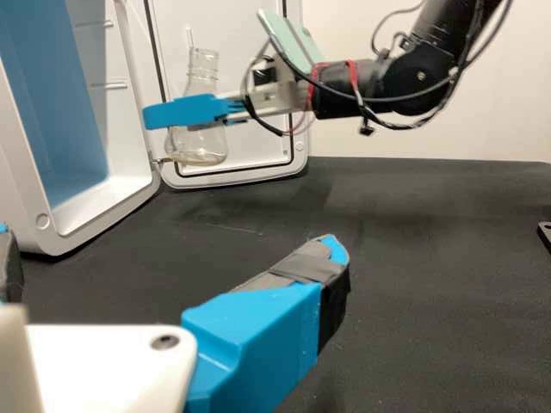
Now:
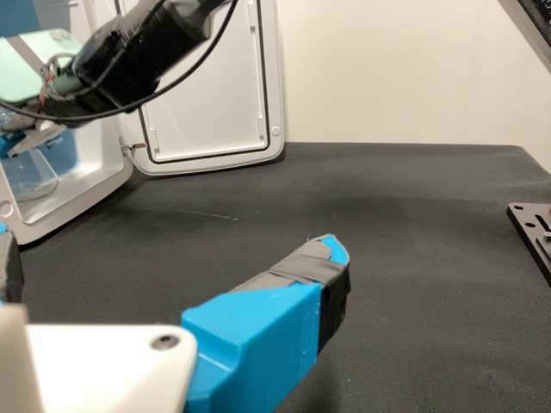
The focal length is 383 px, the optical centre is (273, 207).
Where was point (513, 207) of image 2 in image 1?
[543, 227]
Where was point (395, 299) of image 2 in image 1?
[416, 319]
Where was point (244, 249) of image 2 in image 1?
[266, 264]
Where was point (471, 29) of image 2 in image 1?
[497, 44]
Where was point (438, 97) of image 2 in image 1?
[464, 112]
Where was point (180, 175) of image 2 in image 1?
[205, 188]
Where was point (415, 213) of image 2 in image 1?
[438, 230]
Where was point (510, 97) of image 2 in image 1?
[540, 112]
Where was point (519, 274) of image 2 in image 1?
[545, 296]
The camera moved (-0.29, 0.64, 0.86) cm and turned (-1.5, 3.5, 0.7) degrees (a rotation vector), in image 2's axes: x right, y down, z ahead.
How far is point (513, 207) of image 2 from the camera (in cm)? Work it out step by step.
In image 1: (543, 227)
Lens distortion: too large to triangulate
Depth ~ 47.3 cm
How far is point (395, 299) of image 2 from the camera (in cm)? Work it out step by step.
In image 1: (416, 319)
Lens distortion: small
Corrected for the turn = (416, 319) rotated by (1.5, -3.5, -0.7) degrees = (390, 304)
Parallax in x = 390 - 395 = -5 px, too small to triangulate
Depth ~ 34.5 cm
